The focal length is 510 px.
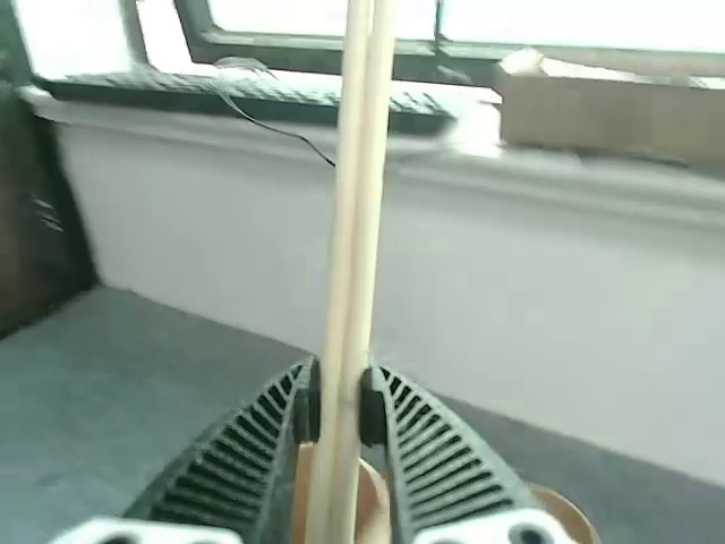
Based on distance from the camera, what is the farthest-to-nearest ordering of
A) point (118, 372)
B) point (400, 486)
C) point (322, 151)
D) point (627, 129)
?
point (118, 372) > point (322, 151) > point (627, 129) > point (400, 486)

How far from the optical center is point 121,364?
602 millimetres

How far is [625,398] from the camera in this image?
489 millimetres

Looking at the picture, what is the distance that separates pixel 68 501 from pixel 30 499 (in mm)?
35

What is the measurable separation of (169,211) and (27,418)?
27.8 cm

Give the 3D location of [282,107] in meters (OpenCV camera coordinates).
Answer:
(-0.087, -0.154, 0.476)

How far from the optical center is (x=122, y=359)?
61.1 cm

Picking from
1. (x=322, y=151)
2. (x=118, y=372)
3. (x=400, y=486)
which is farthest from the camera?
(x=118, y=372)

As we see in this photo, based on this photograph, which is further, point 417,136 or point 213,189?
point 213,189

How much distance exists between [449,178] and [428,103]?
67mm

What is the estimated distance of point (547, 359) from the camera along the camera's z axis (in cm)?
50.9

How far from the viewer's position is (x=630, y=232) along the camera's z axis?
16.71 inches

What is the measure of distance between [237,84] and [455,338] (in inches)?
13.63

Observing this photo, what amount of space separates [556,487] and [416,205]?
28.9 cm

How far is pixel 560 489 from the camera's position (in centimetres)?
45.9

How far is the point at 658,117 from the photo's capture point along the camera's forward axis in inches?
14.64

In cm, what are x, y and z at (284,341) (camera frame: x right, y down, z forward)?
(-11.8, 8.9, 66.0)

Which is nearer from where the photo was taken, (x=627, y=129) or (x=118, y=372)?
(x=627, y=129)

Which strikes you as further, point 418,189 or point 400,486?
point 418,189

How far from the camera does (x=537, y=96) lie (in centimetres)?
39.7

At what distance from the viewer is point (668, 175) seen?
382mm

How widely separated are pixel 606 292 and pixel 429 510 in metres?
0.424

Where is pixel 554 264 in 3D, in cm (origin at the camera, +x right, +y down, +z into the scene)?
(16.2, -0.7, 46.5)
